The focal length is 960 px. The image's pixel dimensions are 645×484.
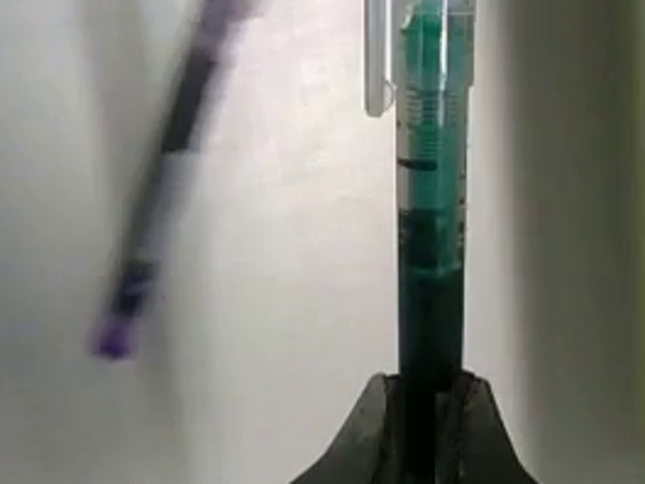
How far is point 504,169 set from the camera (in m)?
0.288

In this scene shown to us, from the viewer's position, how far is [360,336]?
0.939ft

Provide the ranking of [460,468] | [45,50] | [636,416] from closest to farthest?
[460,468], [45,50], [636,416]

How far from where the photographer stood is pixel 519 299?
11.63 inches

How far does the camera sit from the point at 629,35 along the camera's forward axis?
0.289m

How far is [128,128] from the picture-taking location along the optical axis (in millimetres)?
264

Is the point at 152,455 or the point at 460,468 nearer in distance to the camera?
the point at 460,468

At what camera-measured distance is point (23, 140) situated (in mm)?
259

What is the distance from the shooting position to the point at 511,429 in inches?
11.91

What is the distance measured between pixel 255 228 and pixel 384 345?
53mm

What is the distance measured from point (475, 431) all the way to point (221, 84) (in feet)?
0.562

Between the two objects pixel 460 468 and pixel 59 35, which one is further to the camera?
pixel 59 35

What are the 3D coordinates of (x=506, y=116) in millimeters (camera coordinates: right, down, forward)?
(56, -38, 285)

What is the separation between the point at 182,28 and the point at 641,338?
17.3 centimetres

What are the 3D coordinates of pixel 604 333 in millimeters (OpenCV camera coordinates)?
(93, 30, 304)

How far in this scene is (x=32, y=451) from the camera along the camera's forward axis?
272 mm

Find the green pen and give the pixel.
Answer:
(431, 57)

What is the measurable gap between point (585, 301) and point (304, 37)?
12.0cm
